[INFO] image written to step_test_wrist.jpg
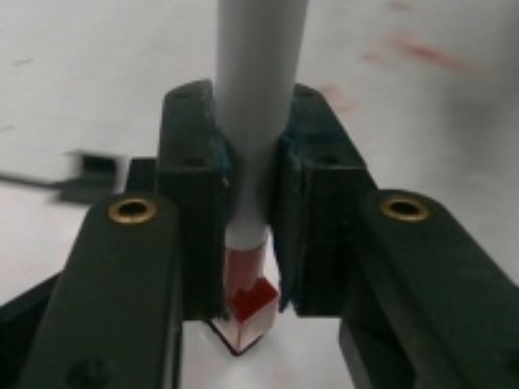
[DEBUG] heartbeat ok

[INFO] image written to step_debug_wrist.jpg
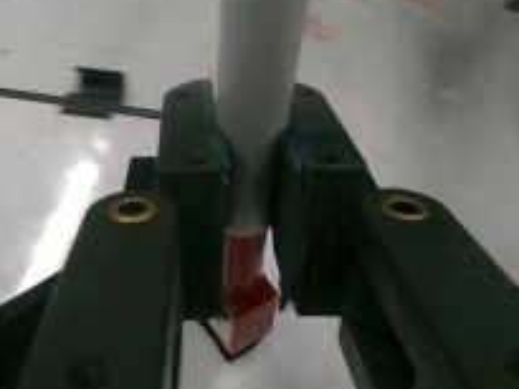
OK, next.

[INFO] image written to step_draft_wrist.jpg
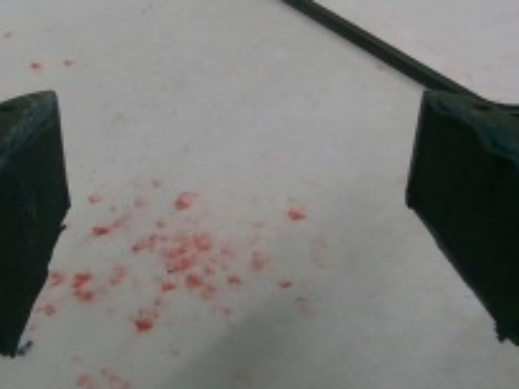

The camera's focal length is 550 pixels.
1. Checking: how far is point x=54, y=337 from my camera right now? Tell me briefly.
Depth: 5.4 inches.
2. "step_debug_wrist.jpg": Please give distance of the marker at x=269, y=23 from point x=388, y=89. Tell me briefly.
That's roughly 4.8 inches.
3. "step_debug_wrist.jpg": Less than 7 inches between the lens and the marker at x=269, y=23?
yes
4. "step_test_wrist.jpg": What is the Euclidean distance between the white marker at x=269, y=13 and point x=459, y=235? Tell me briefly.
Roughly 1.5 inches in a straight line.
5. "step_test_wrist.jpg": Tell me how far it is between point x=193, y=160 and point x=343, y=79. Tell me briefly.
Estimated: 5.2 inches.
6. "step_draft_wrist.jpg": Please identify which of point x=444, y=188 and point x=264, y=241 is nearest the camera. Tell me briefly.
Going with point x=444, y=188.
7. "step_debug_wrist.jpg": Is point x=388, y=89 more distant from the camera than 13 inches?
no
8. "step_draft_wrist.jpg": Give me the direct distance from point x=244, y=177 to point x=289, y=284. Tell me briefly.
Approximately 1.4 inches.
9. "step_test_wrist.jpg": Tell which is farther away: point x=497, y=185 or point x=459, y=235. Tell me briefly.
Point x=497, y=185 is the farther one.
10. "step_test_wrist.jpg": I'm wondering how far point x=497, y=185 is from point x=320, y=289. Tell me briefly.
Around 4.2 inches.
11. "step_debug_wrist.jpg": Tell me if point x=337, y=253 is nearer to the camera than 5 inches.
yes
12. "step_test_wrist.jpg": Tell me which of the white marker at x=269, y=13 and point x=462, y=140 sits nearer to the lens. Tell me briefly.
The white marker at x=269, y=13 is closer to the camera.
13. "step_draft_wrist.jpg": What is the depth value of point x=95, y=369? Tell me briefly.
5.3 inches from the camera.
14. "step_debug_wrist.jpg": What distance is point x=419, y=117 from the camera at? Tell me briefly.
7.2 inches, roughly.
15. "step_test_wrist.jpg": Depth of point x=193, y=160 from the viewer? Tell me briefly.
It's 3.2 inches away.
